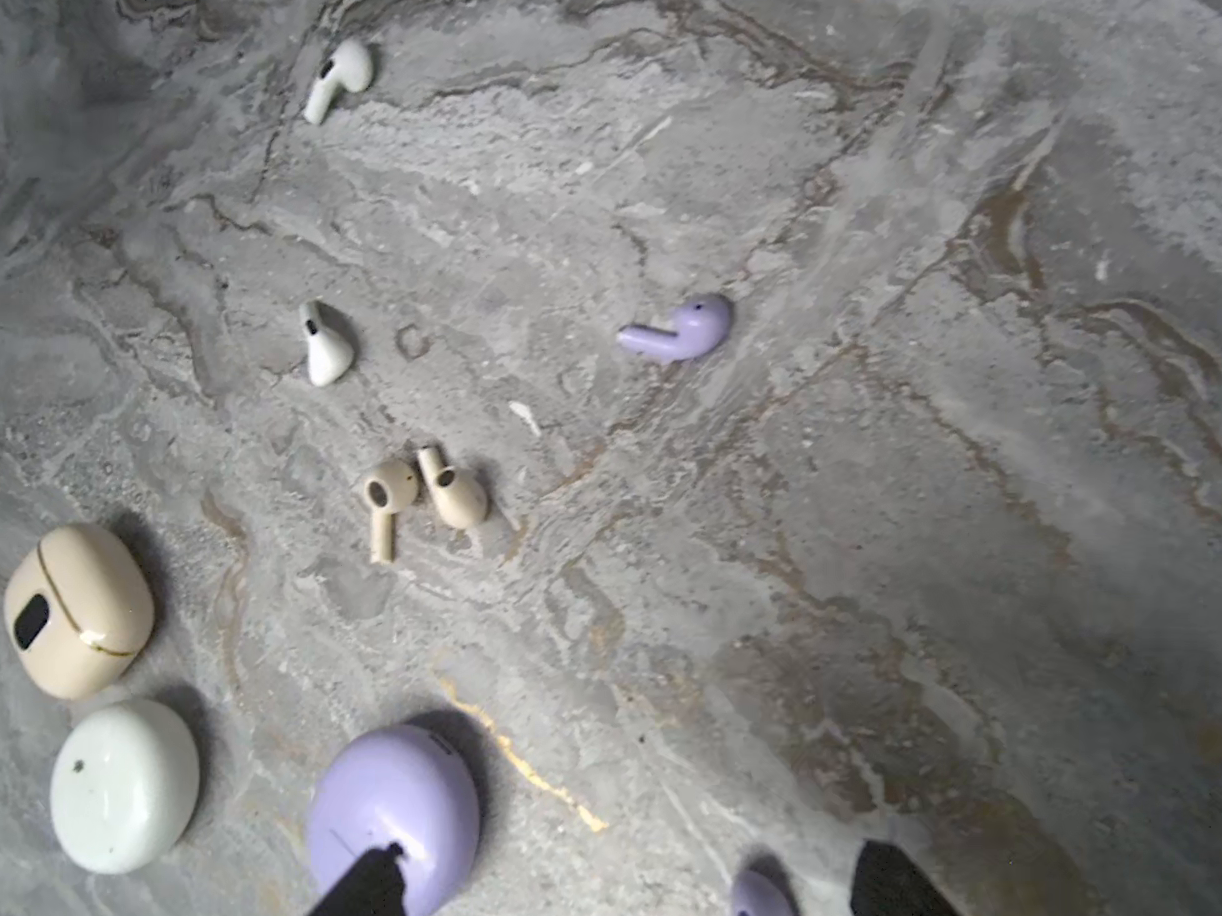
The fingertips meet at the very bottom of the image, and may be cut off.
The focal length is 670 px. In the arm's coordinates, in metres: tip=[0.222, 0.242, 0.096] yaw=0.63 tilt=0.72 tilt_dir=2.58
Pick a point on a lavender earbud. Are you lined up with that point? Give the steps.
Lavender earbud: pixel (759, 906)
Spot straight below the gripper: (723, 773)
Offset right in the image ≈ 0.010 m
Offset up in the image ≈ -0.025 m
Image right, in the arm's axes = (cos(yaw), sin(yaw)) = (cos(0.63), sin(0.63)) = (0.808, 0.589)
Image up, in the arm's axes = (-sin(yaw), cos(yaw)) = (-0.589, 0.808)
Move = offset right × image right + offset up × image up = 0.010 × (0.808, 0.589) + (-0.025) × (-0.589, 0.808) = (0.023, -0.014) m
Target = tip + move = (0.222, 0.242) + (0.023, -0.014) = (0.245, 0.228) m
Length of the move = √(0.023² + (-0.014)²) = 0.027 m
Lined up (within 0.02 m)? 0.027 ≥ 0.02, so no
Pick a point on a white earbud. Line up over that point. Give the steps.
White earbud: pixel (346, 73)
Spot straight below the gripper: (723, 773)
Offset right in the image ≈ -0.127 m
Offset up in the image ≈ 0.221 m
Image right, in the arm's axes = (cos(yaw), sin(yaw)) = (cos(0.63), sin(0.63)) = (0.808, 0.589)
Image up, in the arm's axes = (-sin(yaw), cos(yaw)) = (-0.589, 0.808)
Move = offset right × image right + offset up × image up = -0.127 × (0.808, 0.589) + 0.221 × (-0.589, 0.808) = (-0.233, 0.104) m
Target = tip + move = (0.222, 0.242) + (-0.233, 0.104) = (-0.011, 0.346) m
Length of the move = √((-0.233)² + 0.104²) = 0.255 m
Lined up before moving (within 0.02 m)? 0.255 ≥ 0.02, so no
